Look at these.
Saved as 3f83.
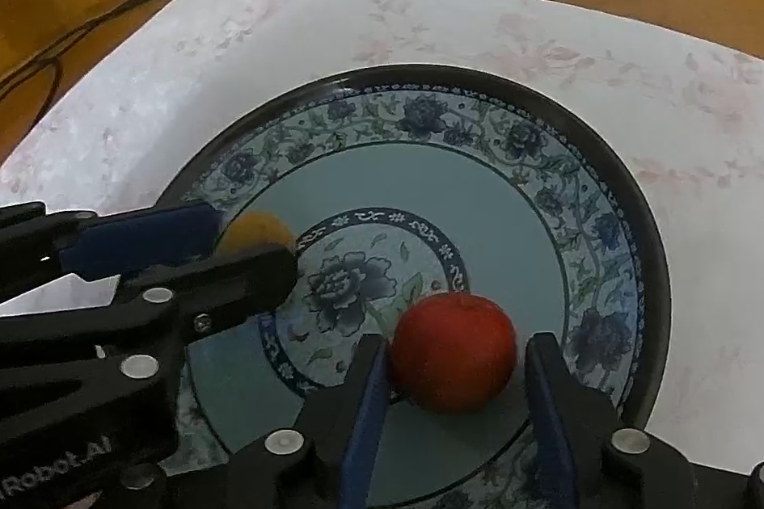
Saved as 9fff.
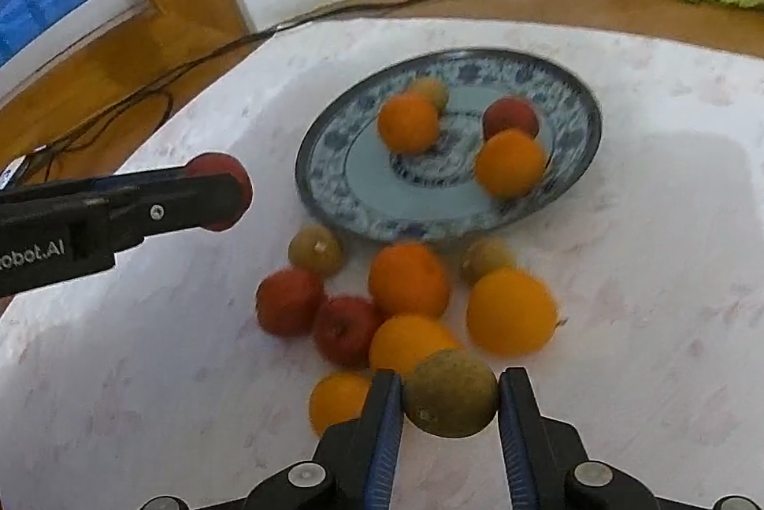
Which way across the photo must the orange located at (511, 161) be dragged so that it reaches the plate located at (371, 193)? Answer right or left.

left

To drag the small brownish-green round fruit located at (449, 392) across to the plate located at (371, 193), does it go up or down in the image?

up

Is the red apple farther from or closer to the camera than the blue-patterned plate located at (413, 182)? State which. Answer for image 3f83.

closer

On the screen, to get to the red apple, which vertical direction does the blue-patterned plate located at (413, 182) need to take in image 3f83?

down

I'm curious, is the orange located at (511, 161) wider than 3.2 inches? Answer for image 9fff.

no

